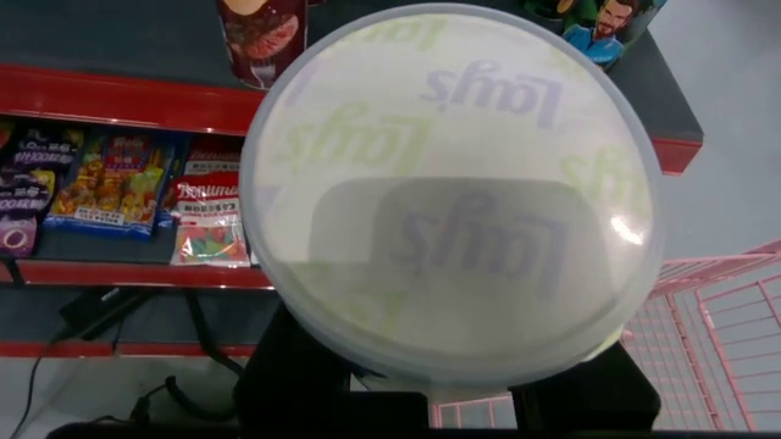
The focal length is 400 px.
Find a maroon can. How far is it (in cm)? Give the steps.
Position in the image: (264, 23)
Edge pixels: (227, 44), (305, 44)
Apparent span = 305 - 227 = 78 px
Physical span ≈ 5.8 cm
Distance = focal length × physical span / apparent span = 400 × 5.8 / 78 = 29.7 cm
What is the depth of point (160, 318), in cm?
101.0
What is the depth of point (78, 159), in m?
0.70
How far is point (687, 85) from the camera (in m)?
2.01
